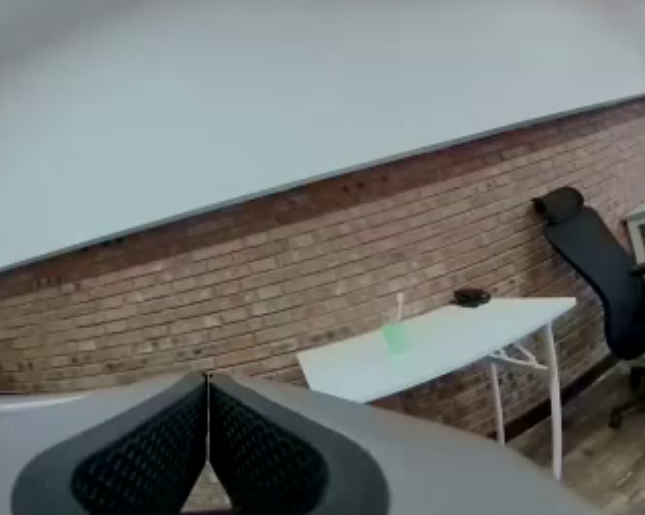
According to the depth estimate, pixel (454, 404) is 4.6 ft from the camera.
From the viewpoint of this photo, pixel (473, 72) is 4.6 ft away.
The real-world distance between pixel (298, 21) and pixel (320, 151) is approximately 2.4 ft.
